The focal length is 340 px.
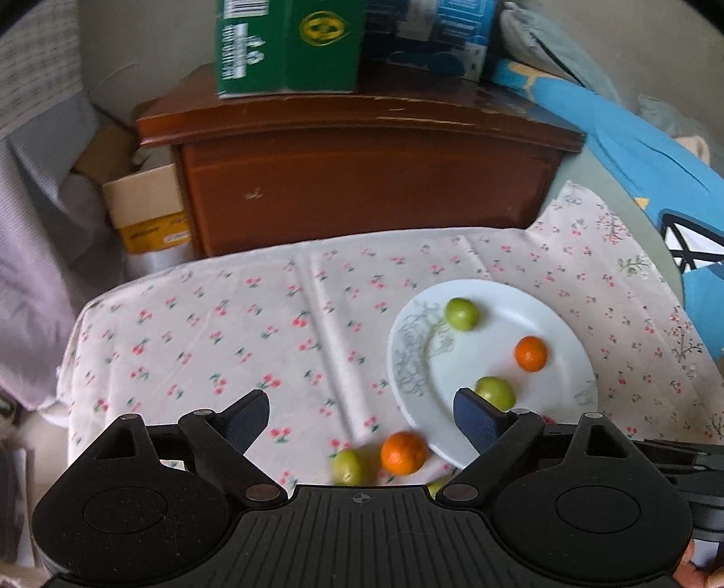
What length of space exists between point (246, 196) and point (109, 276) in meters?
0.317

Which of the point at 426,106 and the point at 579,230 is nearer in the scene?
the point at 426,106

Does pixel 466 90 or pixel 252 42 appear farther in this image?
pixel 466 90

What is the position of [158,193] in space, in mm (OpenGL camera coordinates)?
(-276, 161, -374)

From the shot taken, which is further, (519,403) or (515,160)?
(515,160)

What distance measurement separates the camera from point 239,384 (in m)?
0.253

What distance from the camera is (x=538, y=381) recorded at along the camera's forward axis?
0.277 m

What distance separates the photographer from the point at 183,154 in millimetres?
253

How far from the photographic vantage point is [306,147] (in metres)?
0.279

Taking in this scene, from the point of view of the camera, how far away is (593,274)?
358 millimetres

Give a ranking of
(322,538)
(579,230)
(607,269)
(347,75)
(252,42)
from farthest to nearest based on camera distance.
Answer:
(579,230)
(607,269)
(347,75)
(252,42)
(322,538)

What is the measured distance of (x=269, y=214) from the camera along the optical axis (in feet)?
1.070

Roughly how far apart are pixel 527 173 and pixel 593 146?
10.5 cm

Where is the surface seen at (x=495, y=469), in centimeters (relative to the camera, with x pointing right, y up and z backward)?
(3.0, -3.5, -6.6)

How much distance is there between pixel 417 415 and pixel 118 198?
0.455 meters

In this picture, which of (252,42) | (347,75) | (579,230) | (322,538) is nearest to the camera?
(322,538)

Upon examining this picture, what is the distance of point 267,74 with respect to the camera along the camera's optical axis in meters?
0.211

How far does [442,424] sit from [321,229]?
0.781ft

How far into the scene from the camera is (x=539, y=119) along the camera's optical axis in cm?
30.0

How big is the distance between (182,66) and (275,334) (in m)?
0.591

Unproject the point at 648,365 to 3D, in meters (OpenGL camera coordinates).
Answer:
(0.337, -0.062, -0.289)

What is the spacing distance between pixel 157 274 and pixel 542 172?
1.585 feet

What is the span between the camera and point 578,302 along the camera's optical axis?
1.183 feet
